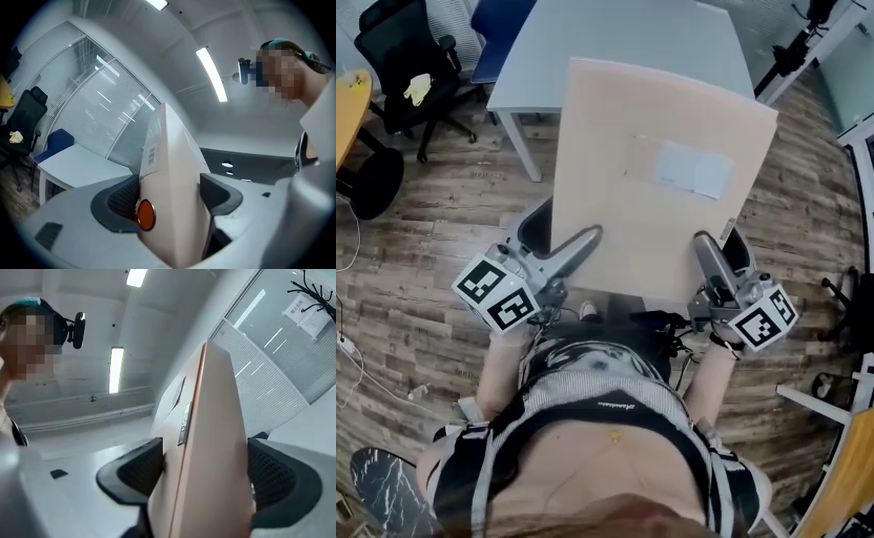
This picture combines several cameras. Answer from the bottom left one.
The depth at the surface at (282, 390) is 0.96 m.
The straight-line distance between the surface at (295, 317) and the surface at (174, 317) is 2.31 m.
The distance from the camera to the surface at (177, 358) is 2.41 m.
The camera sees the surface at (174, 317) at a depth of 2.25 m.
Of the surface at (292, 293) and the surface at (224, 270), the one in front from the camera's view is the surface at (292, 293).
Depth comparison of the surface at (119, 322) and the surface at (295, 317): the farther is the surface at (119, 322).
